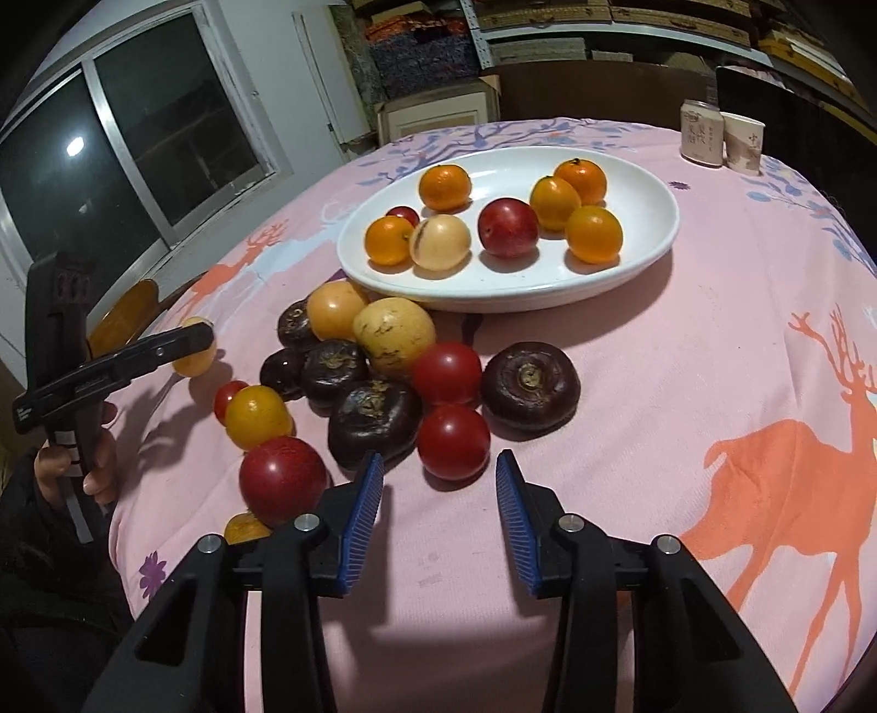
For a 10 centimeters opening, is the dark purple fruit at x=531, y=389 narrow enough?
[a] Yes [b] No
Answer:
a
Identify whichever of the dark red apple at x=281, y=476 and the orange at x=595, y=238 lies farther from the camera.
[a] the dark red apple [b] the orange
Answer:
b
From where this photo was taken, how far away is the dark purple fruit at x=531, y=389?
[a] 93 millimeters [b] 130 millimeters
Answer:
b
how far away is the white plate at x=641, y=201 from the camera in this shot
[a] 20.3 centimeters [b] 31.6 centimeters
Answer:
a
